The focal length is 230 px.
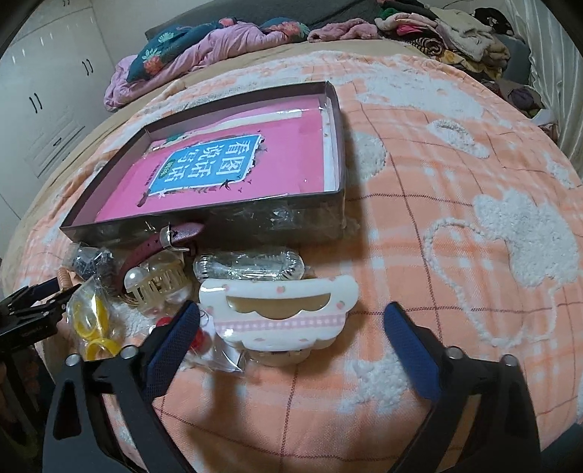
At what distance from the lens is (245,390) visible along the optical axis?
101mm

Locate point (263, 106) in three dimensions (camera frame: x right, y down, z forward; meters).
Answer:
(-0.038, -0.177, 0.278)

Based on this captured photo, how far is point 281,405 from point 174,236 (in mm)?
109

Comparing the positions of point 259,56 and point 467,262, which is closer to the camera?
point 467,262

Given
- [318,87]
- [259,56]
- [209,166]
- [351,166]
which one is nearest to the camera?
[351,166]

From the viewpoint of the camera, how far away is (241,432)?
85mm

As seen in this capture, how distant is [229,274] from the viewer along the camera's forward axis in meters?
0.126

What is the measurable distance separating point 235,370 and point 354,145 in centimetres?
20.0

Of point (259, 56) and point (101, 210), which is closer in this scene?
point (101, 210)

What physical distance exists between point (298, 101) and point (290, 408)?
31.7cm

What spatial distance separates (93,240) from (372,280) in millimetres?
243

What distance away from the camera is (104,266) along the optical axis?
0.137 metres

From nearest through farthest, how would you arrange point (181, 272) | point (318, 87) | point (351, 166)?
point (181, 272) < point (351, 166) < point (318, 87)

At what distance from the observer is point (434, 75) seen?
0.358 m

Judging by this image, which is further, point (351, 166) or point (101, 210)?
point (101, 210)

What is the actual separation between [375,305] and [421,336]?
42mm

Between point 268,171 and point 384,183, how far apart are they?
9.6cm

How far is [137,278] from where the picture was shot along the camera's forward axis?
4.56 inches

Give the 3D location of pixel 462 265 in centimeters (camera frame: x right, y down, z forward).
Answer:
(10.3, 1.7, 11.1)

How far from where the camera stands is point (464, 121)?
211mm

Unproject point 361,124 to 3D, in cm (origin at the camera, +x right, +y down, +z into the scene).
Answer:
(7.5, -12.1, 22.0)

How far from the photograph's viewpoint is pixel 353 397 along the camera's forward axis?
0.285ft

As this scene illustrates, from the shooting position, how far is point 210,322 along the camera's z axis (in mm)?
128
